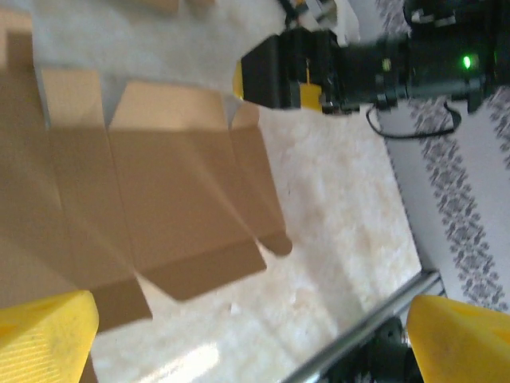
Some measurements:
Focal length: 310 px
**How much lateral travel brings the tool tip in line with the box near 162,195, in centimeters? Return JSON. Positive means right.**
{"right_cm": -9.4}

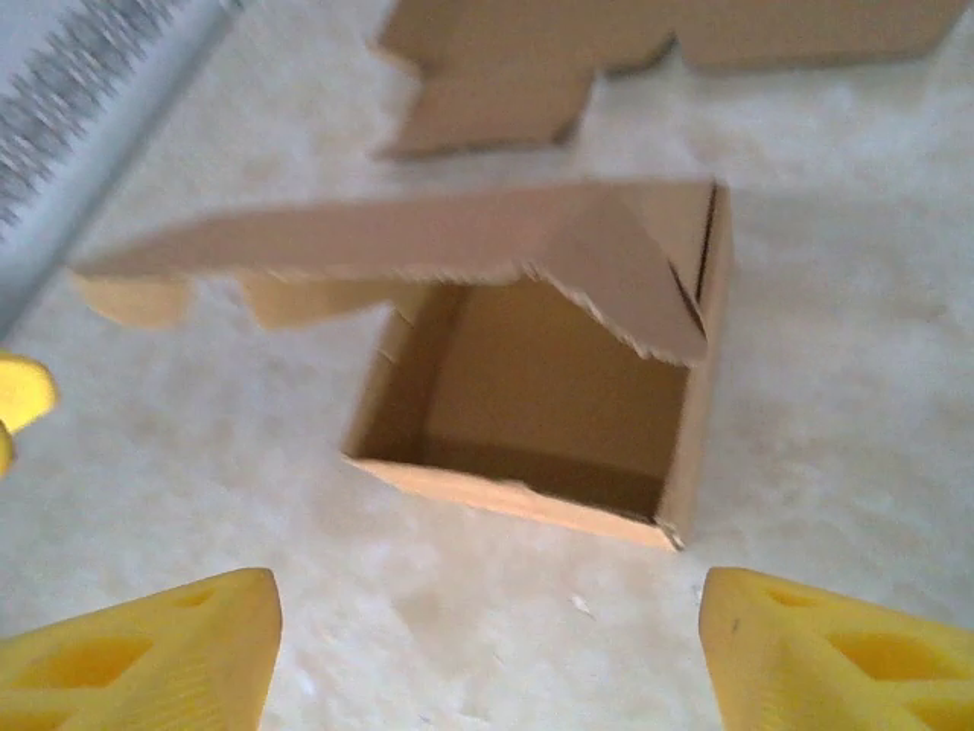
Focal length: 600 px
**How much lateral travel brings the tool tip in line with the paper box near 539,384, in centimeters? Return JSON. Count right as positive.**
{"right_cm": 2.7}

